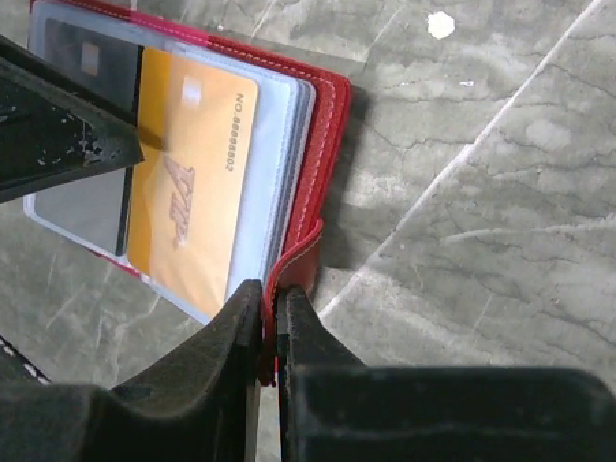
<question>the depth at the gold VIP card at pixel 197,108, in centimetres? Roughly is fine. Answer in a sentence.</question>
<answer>Relative to the camera, the gold VIP card at pixel 197,108 sits at a depth of 17 centimetres.</answer>
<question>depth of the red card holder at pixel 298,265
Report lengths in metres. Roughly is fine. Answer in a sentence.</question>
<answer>The red card holder at pixel 298,265 has a depth from the camera of 0.16 metres.</answer>
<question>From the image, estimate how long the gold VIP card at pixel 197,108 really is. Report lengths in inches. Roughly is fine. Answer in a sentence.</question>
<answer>Taking its longest dimension, the gold VIP card at pixel 197,108 measures about 3 inches.</answer>
